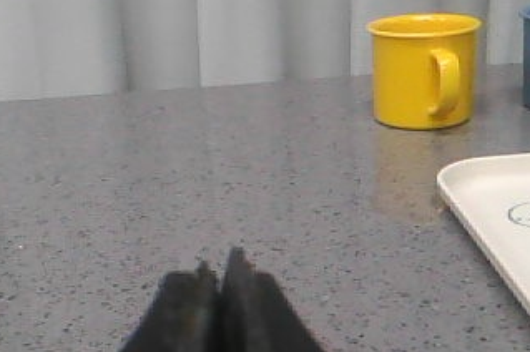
Question: I'm curious how wide the yellow mug is. (Unit: cm) Answer in a sentence.
Answer: I'd put it at 6.6 cm.

